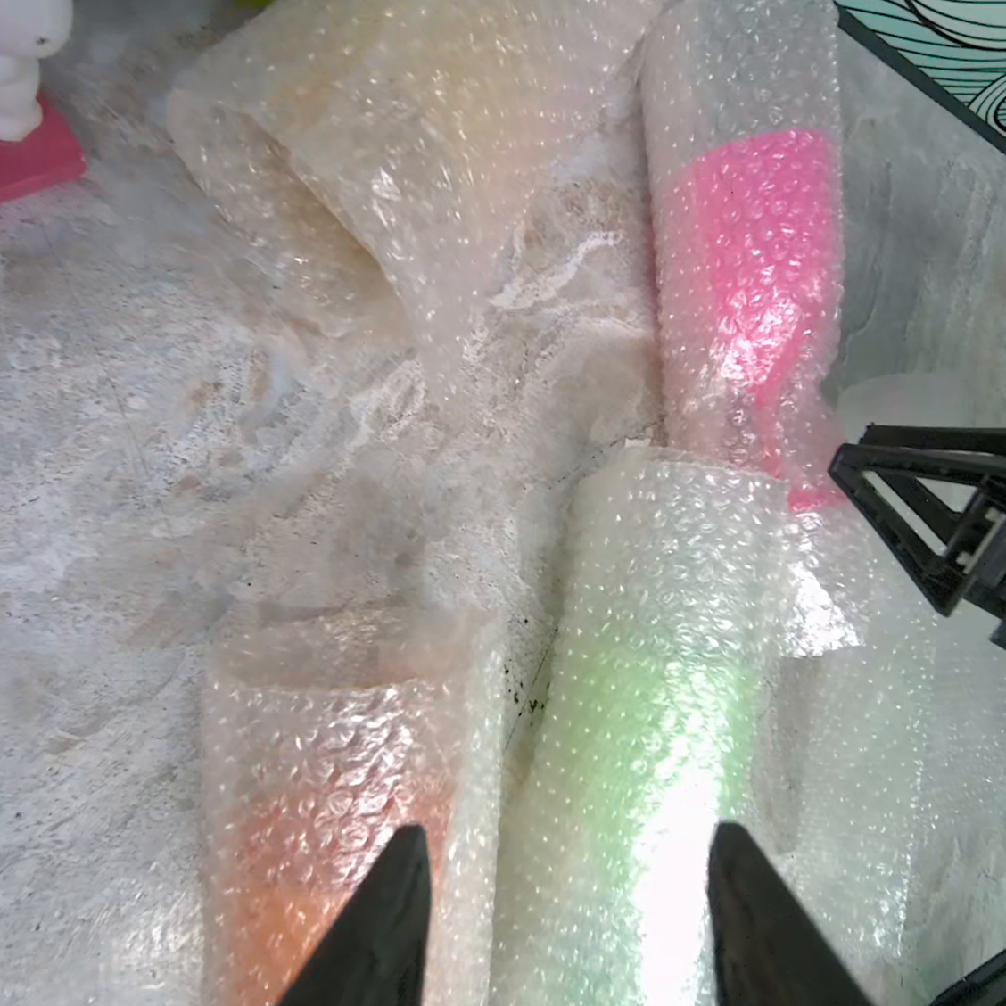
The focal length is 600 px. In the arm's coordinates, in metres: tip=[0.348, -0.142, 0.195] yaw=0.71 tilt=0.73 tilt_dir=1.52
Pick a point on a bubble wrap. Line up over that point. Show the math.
Bubble wrap: at (350, 733)
Going straight down, the gripper lands at: (391, 690)
Gap right in the picture ≈ -0.012 m
Gap up in the picture ≈ -0.011 m
Picture right, in the arm's axes = (cos(yaw), sin(yaw)) = (cos(0.71), sin(0.71)) = (0.758, 0.652)
Picture up, in the arm's axes = (-sin(yaw), cos(yaw)) = (-0.652, 0.758)
Move = gap right * picture right + gap up * picture up = -0.012 * (0.758, 0.652) + (-0.011) * (-0.652, 0.758) = (-0.002, -0.016) m
Target = tip + move = (0.348, -0.142) + (-0.002, -0.016) = (0.346, -0.158) m
Distance to move = sqrt((-0.002)^2 + (-0.016)^2) = 0.016 m
Already lined up (within 0.02 m)? 0.016 < 0.02, so yes
